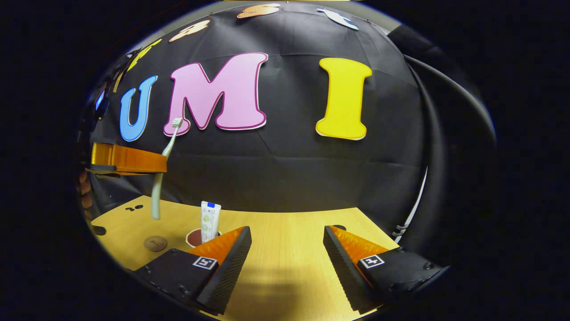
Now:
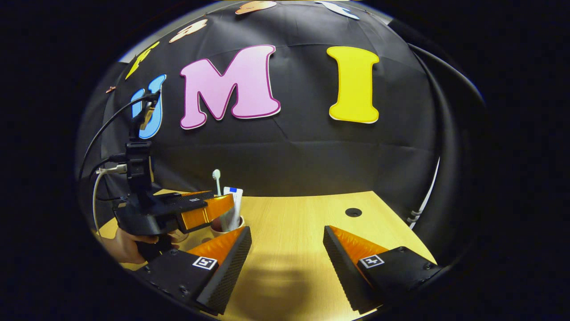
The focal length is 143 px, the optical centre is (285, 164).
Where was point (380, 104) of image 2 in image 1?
[368, 120]
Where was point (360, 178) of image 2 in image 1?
[344, 195]
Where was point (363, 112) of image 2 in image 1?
[350, 128]
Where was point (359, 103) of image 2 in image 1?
[347, 118]
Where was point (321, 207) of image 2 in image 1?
[304, 224]
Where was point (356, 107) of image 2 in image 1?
[343, 123]
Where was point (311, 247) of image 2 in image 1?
[293, 263]
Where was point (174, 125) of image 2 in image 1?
[157, 130]
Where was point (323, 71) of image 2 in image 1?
[314, 83]
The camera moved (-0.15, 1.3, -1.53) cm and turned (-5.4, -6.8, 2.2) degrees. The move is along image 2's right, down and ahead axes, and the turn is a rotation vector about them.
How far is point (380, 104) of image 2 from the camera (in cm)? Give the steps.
Match in image 1: (368, 120)
Lens distortion: too large to triangulate
Depth by eye ≈ 36.2 cm
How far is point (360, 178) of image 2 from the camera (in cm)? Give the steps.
Match in image 1: (344, 195)
Lens distortion: too large to triangulate
Depth by eye ≈ 49.7 cm
